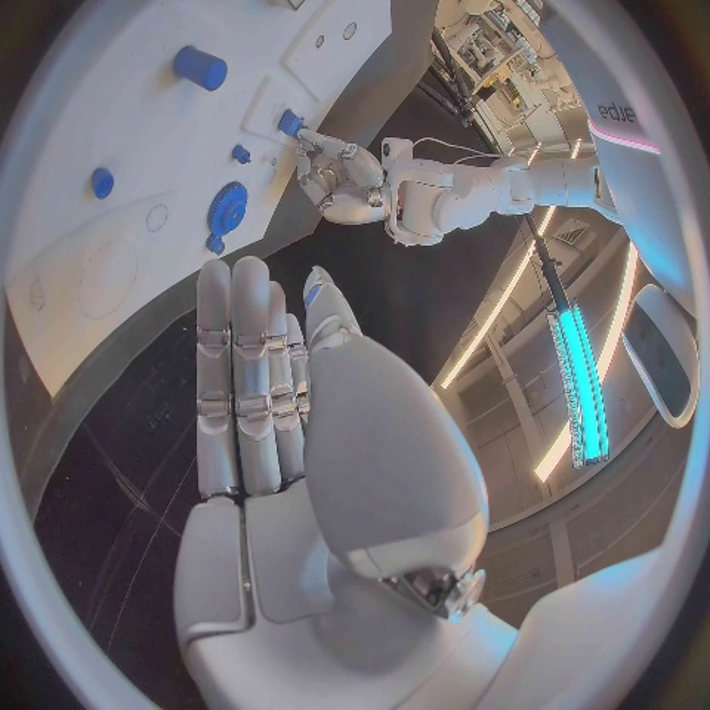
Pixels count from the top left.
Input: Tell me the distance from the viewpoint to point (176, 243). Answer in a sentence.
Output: Point (176, 243) appears at a camera distance of 16.3 cm.
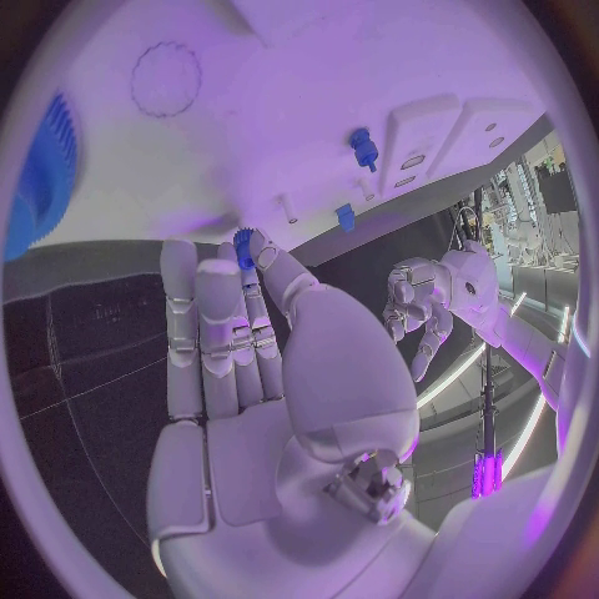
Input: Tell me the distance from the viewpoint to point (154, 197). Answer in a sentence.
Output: Point (154, 197) appears at a camera distance of 6.9 cm.
